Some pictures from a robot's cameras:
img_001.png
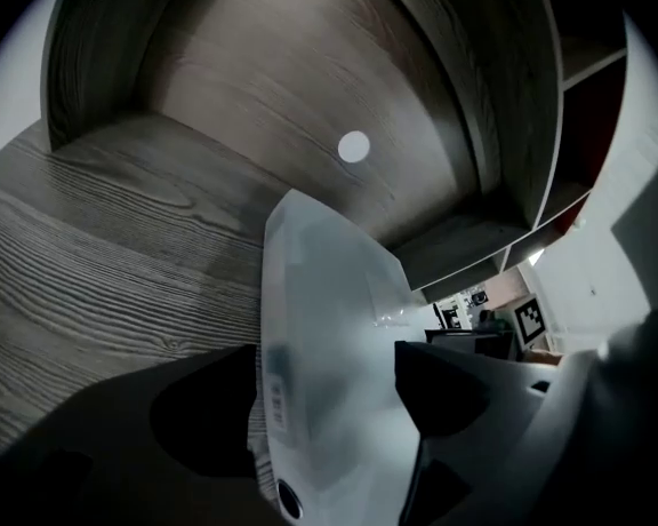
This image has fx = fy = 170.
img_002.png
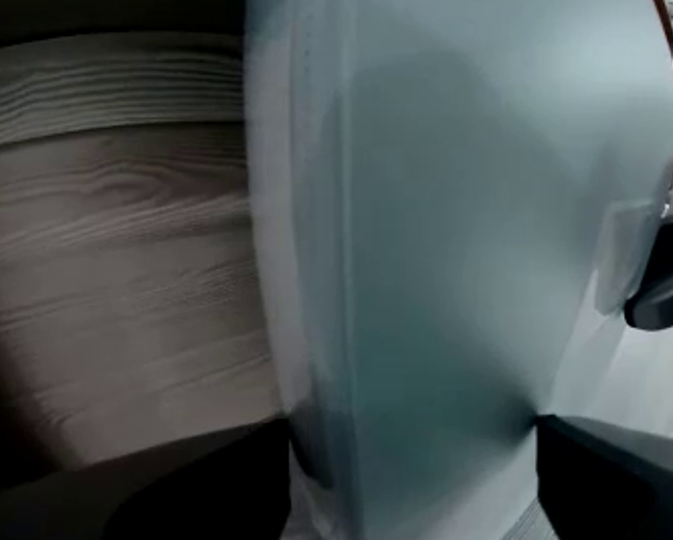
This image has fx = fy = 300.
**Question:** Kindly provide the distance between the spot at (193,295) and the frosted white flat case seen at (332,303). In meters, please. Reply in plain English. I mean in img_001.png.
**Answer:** roughly 0.106 m

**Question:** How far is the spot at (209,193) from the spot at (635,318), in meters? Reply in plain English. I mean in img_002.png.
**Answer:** 0.283 m or so.

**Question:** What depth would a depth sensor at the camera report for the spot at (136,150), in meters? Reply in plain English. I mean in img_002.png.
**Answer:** Around 0.177 m.

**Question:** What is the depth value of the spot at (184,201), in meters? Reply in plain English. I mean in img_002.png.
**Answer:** 0.204 m or so.

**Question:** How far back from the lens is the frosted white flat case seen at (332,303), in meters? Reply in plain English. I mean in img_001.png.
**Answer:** Roughly 0.134 m.

